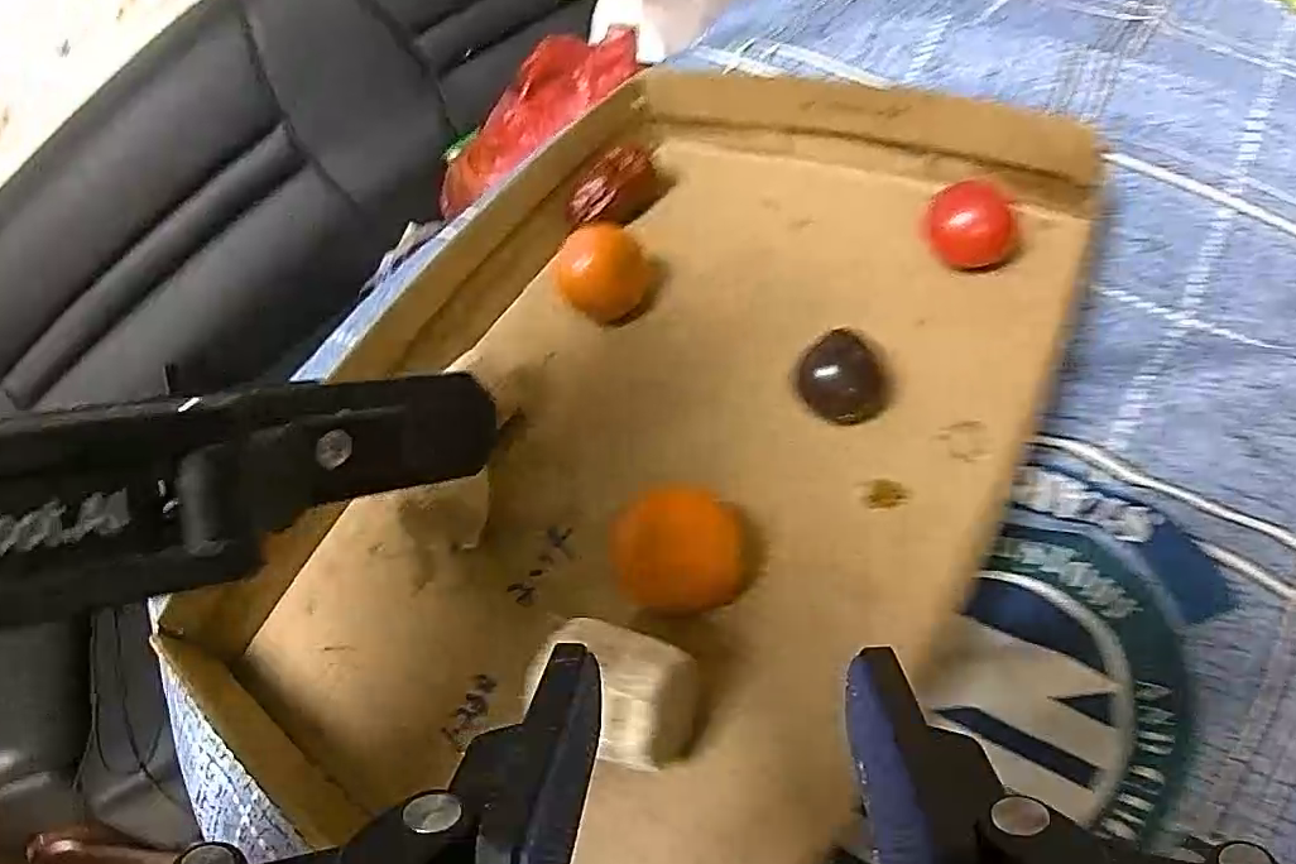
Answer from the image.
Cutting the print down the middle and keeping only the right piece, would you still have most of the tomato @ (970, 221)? yes
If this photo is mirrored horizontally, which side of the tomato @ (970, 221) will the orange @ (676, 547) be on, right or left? right
